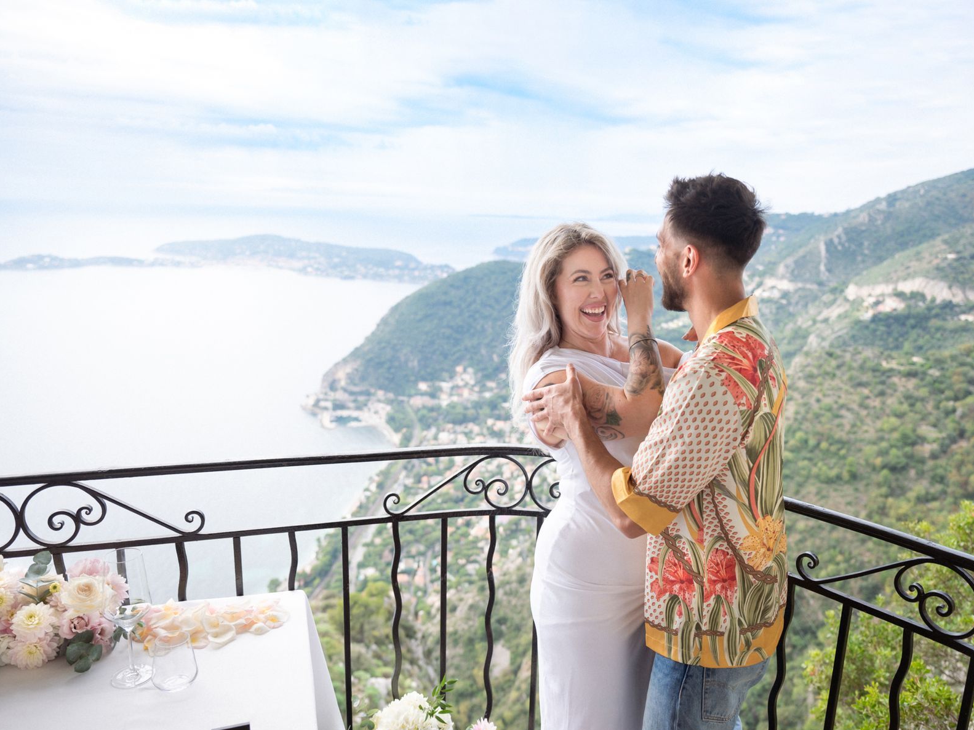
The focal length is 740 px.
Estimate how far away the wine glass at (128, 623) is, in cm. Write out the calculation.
Edges: (127, 549), (128, 688)
True size ≈ 27.5 cm
Apparent size = √((128 − 127)² + (688 − 549)²) = 139 px
Depth = focal length × true size / apparent size = 740 × 27.5 / 139 = 146.4 cm
